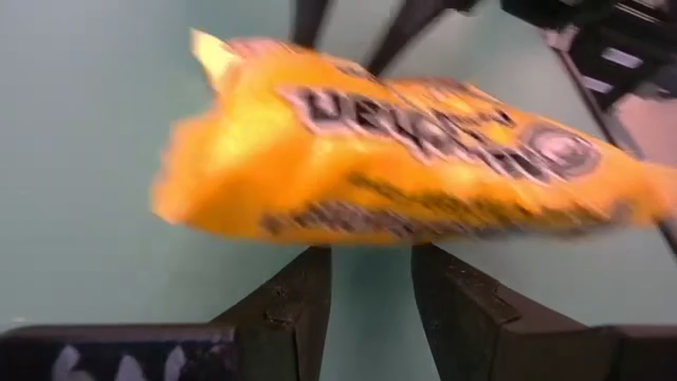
**How far into the scene is the spot at pixel <46, 252>, counting from the camera?**
10 cm

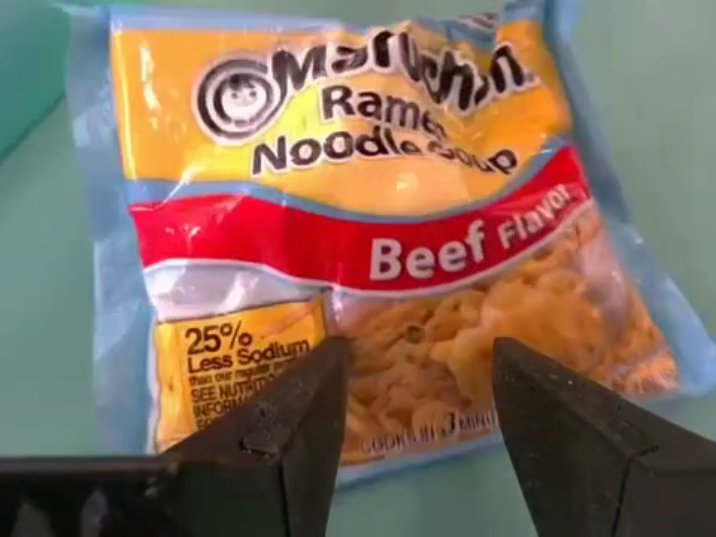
**How far into the scene is the spot at pixel <631, 70>, counting from the camera?**
19 cm

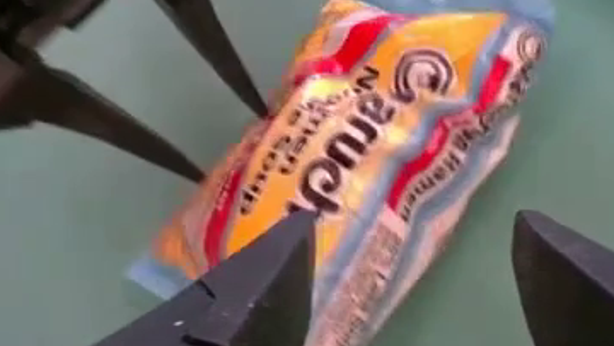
**How far into the scene is the spot at pixel <399, 106>, counting from the camera?**
17 cm

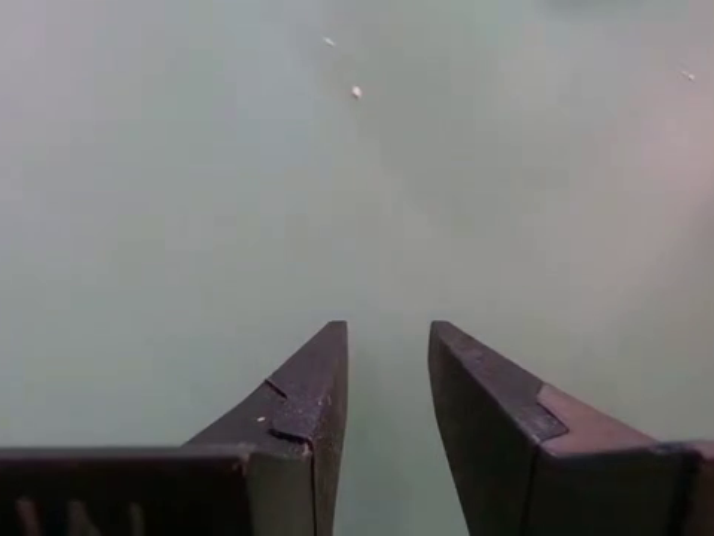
**How far into the scene is the spot at pixel <458, 435>, counting from the camera?**
9 cm

